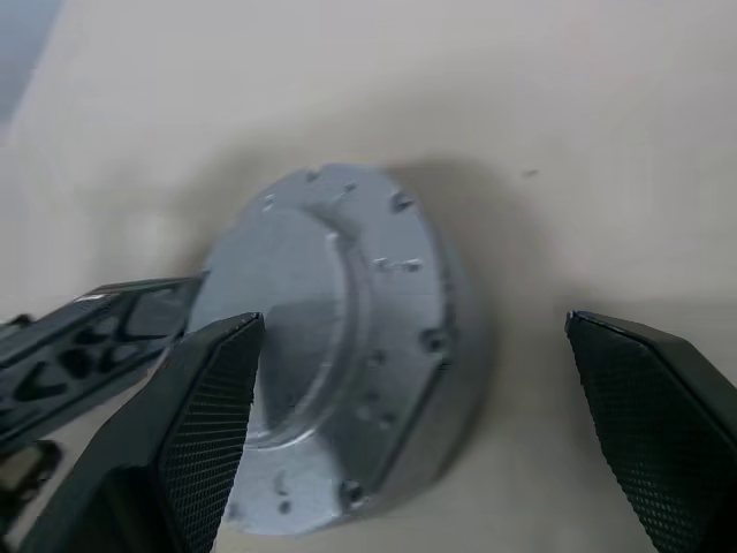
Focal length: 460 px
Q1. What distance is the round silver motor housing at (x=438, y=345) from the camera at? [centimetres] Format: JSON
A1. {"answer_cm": 9.0}

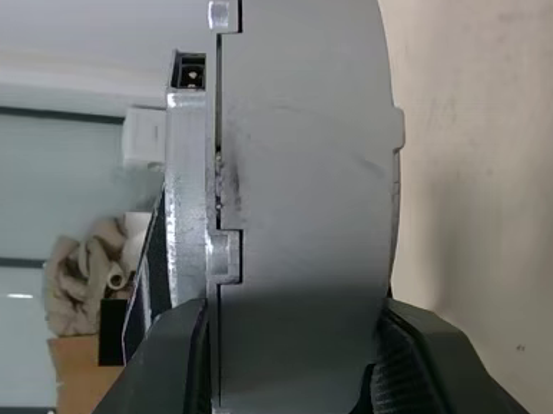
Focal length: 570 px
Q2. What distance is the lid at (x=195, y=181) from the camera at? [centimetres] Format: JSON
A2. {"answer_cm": 8.9}

